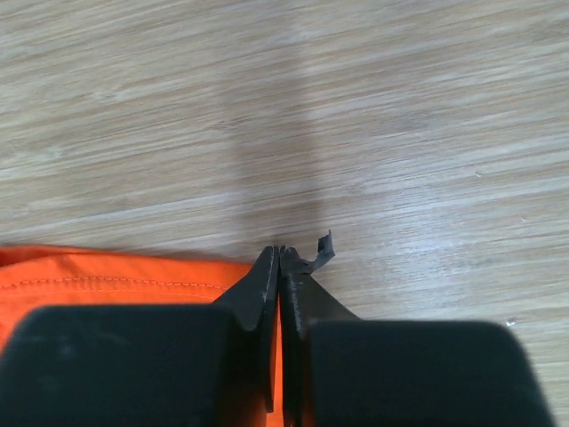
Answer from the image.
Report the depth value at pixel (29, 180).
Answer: 0.154 metres
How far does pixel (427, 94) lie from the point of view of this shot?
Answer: 0.130 metres
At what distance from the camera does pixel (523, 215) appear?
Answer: 0.138 metres
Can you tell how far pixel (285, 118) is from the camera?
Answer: 0.137 metres
